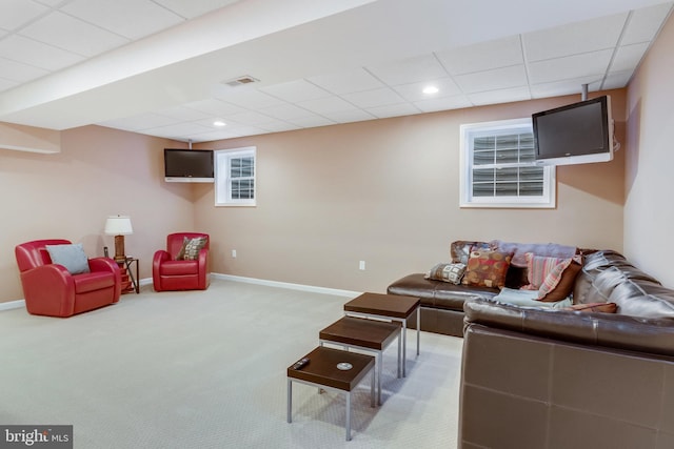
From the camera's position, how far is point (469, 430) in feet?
5.38

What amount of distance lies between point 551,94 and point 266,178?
13.9ft

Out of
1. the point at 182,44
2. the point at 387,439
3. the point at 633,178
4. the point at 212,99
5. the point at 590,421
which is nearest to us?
the point at 590,421

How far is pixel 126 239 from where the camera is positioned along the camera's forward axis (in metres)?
6.00

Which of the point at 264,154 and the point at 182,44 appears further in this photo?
the point at 264,154

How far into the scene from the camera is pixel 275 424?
217cm

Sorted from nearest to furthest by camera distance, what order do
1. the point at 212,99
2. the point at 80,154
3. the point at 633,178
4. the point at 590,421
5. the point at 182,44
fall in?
1. the point at 590,421
2. the point at 182,44
3. the point at 633,178
4. the point at 212,99
5. the point at 80,154

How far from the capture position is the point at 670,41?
2.36 m

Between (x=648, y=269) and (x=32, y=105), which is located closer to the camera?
(x=648, y=269)

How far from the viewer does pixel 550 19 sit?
6.50 feet

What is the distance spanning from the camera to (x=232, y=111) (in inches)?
186

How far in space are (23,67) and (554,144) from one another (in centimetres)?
508

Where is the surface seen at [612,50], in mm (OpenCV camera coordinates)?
(2186, -1379, 2861)

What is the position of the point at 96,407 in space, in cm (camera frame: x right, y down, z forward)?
(-157, 120, 236)

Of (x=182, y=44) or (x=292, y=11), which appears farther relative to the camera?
(x=182, y=44)

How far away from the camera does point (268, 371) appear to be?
2904 mm

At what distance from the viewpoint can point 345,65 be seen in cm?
267

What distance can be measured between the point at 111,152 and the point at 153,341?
3.63 m

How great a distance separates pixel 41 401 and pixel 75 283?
224 cm

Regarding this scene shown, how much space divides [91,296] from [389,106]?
14.5 feet

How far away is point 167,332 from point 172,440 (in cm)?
197

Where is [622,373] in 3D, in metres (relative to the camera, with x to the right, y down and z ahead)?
(1.10, 0.58, 1.39)

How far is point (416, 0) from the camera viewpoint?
1.85 m
